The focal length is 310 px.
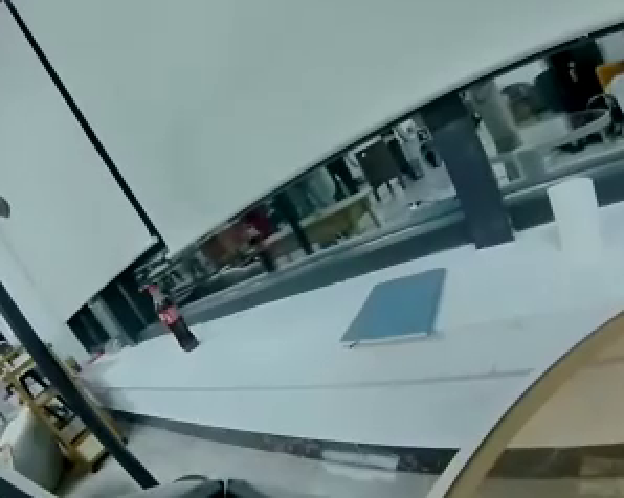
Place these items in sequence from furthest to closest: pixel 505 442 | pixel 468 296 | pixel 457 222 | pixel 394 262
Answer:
pixel 394 262 > pixel 457 222 > pixel 468 296 > pixel 505 442

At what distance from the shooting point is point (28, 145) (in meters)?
1.057

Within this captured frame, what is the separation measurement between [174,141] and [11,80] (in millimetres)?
991

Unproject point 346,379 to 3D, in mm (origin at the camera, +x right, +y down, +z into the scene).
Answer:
(72, 240, 567)

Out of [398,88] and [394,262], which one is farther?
[394,262]

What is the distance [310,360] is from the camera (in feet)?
1.956

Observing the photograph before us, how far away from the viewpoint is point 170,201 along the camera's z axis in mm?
847

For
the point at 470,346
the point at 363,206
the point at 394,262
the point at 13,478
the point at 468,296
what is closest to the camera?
the point at 13,478

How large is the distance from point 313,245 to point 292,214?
20.1 centimetres

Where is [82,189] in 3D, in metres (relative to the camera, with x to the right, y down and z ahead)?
(-0.838, -0.272, 1.018)

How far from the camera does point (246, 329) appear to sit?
0.851m

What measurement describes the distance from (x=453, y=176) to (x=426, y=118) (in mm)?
114

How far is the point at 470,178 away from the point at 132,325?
5.370 feet

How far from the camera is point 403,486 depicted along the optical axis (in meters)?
0.573

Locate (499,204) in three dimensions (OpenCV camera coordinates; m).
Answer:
(0.341, -0.092, 0.581)

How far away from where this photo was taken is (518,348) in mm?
404

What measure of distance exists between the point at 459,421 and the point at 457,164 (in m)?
0.453

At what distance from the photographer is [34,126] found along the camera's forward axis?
3.239 ft

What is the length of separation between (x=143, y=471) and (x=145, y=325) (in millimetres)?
1011

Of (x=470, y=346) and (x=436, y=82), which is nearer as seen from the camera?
(x=470, y=346)

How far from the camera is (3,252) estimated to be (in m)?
1.818

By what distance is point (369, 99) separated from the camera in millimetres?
560

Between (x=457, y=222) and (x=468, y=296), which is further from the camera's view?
(x=457, y=222)
